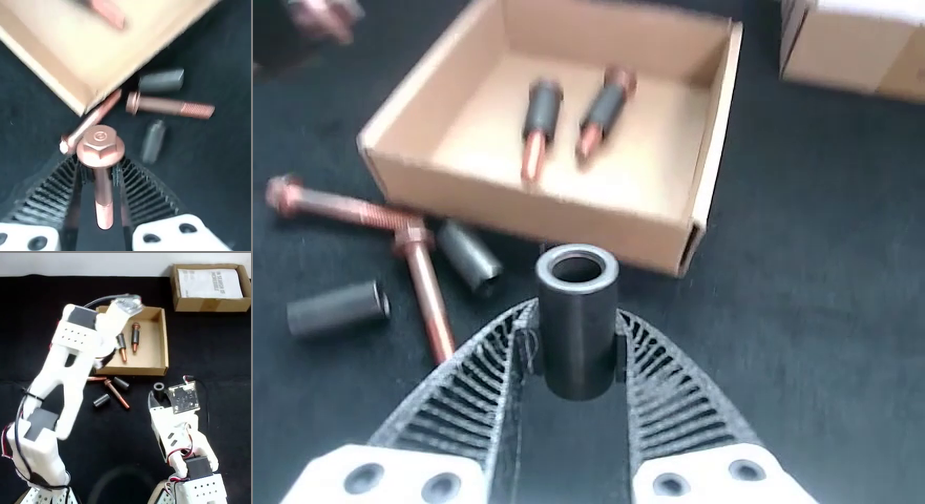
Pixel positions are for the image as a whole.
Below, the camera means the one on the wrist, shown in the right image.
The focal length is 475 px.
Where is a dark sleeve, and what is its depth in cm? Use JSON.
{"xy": [577, 304], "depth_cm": 10.6}
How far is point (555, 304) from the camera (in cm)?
10.8
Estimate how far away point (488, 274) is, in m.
0.206
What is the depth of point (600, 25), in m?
0.296
